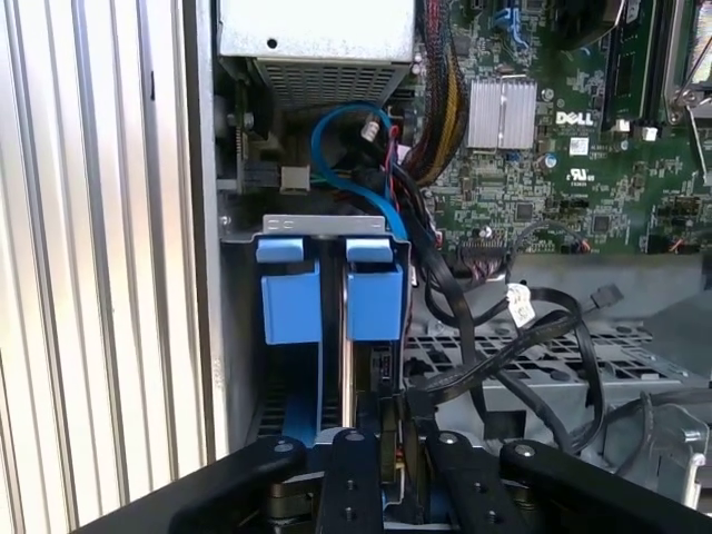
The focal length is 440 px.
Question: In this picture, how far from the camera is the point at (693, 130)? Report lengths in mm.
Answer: about 292 millimetres

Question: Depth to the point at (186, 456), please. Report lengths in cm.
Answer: about 34.2 centimetres

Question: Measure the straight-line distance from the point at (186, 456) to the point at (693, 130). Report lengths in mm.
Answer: about 435 millimetres

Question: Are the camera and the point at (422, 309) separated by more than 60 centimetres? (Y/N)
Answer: N

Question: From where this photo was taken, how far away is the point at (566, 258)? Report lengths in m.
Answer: about 0.322 metres

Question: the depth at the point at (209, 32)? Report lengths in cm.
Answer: about 13.3 centimetres

